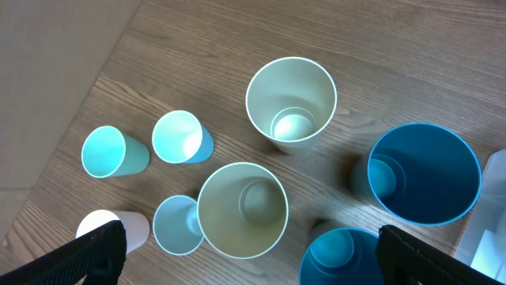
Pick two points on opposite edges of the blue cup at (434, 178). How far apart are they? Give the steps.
True span ≈ 12.2 cm
Edges: (371, 148), (476, 199)
Apparent span = √((476 − 371)² + (199 − 148)²) = 117 px
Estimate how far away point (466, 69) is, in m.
0.388
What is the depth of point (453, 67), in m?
0.392
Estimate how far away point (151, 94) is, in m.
0.482
